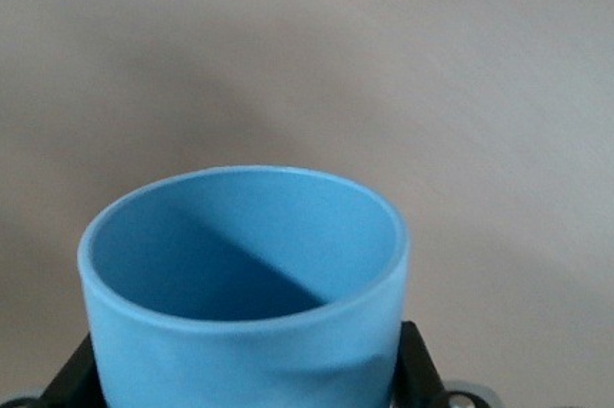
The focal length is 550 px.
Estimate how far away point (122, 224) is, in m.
0.14
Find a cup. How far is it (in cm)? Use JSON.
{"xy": [242, 287], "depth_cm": 17.1}
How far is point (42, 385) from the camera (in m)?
0.35
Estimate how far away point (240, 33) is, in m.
0.30
